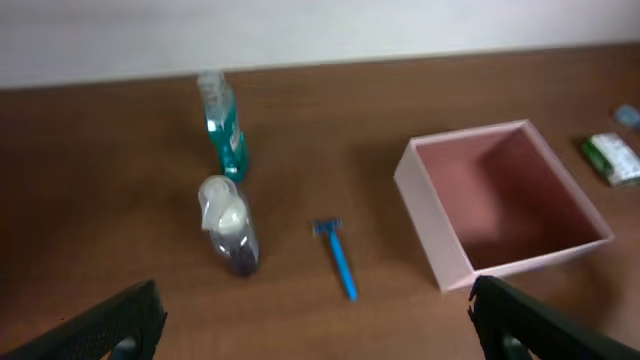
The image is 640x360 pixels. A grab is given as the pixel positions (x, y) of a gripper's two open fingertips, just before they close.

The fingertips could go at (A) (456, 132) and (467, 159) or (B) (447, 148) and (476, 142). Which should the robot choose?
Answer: A

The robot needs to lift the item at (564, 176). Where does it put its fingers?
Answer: [[543, 251], [558, 267]]

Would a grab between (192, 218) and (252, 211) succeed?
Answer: Yes

